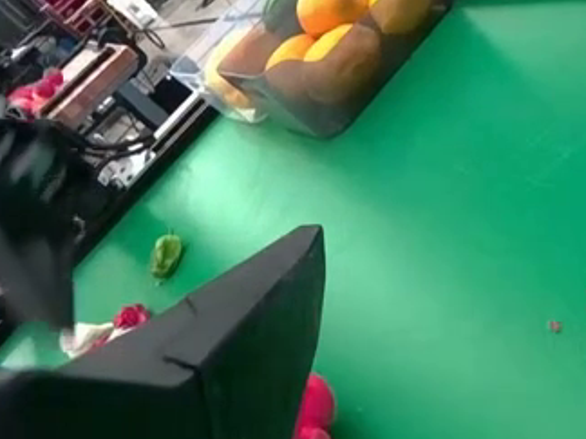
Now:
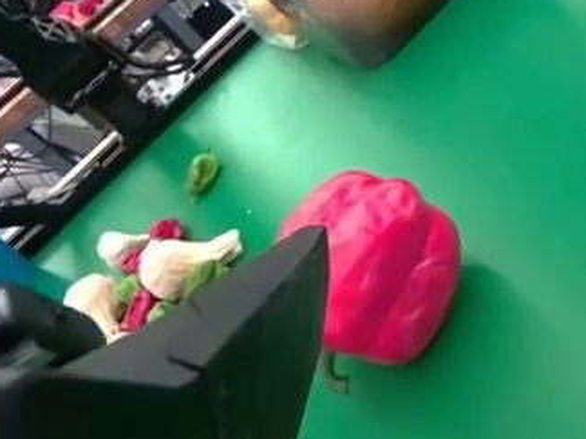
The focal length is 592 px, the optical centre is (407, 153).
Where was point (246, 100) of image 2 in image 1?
[209, 175]
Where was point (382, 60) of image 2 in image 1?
[339, 129]
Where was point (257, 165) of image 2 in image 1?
[222, 241]
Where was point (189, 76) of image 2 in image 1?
[150, 156]
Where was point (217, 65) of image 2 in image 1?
[178, 143]
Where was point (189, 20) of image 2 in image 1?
[150, 95]
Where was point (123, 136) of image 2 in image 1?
[84, 221]
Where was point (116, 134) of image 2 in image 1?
[77, 219]
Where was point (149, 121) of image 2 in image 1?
[110, 204]
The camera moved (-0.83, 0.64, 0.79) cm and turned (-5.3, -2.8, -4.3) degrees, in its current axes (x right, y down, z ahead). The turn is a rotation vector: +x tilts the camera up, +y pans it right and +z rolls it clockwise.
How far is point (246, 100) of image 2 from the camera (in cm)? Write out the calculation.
In image 1: (209, 175)
Lens distortion: small
Corrected for the turn = (209, 175) rotated by (5.3, 2.8, 4.3) degrees = (241, 107)
Disparity in y = 107 - 100 = 7 px, too small to triangulate
Depth ≈ 62.2 cm
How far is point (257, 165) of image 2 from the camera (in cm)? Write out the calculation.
In image 1: (222, 241)
Lens distortion: small
Corrected for the turn = (222, 241) rotated by (5.3, 2.8, 4.3) degrees = (251, 172)
Disparity in y = 172 - 165 = 7 px, too small to triangulate
Depth ≈ 49.9 cm
